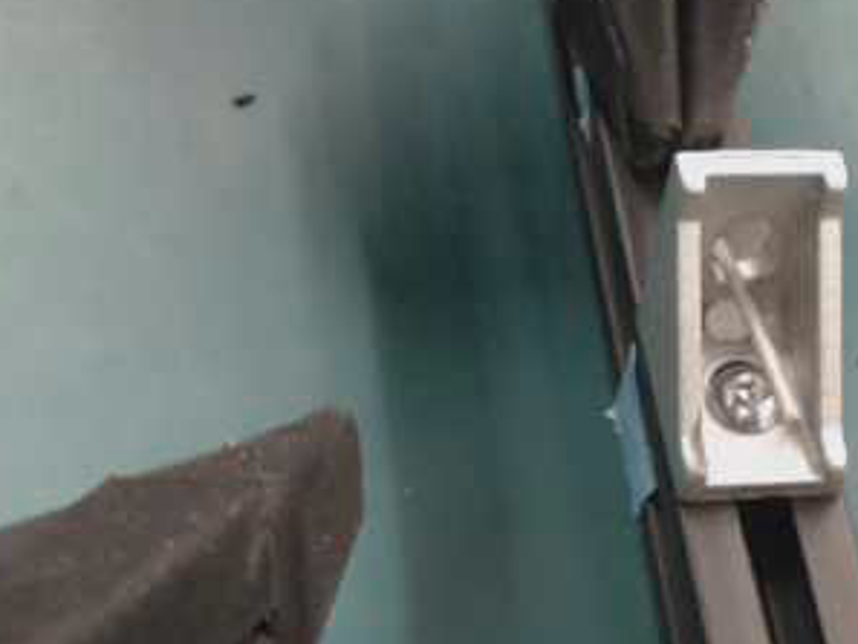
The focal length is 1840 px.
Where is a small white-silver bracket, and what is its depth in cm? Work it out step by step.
Position in the image: (746, 287)
Edges: (743, 151), (743, 495)
Apparent size = 495 - 151 = 344 px
Physical size ~ 3.7 cm
Distance from the camera = focal length * physical size / apparent size = 1840 * 3.7 / 344 = 19.8 cm
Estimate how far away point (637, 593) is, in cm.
23.7
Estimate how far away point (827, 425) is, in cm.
20.4
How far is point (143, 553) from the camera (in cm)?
12.2
